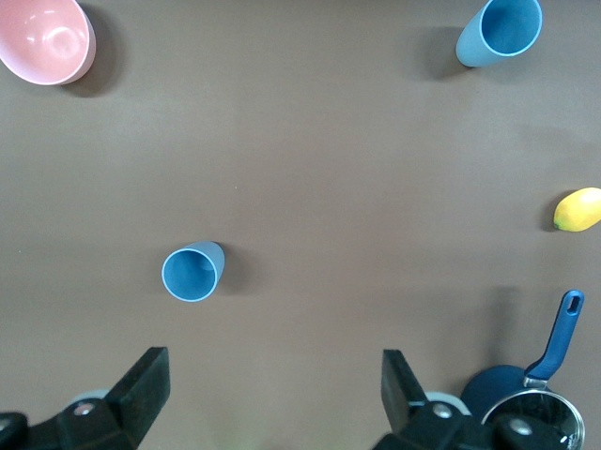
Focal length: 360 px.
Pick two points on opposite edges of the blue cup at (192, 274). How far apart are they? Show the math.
Actual size ≈ 8.2 cm
Edge pixels: (192, 244), (192, 301)
Apparent size = 301 - 244 = 57 px
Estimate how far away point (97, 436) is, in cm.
9.4
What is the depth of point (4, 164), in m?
0.587
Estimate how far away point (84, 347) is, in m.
0.647
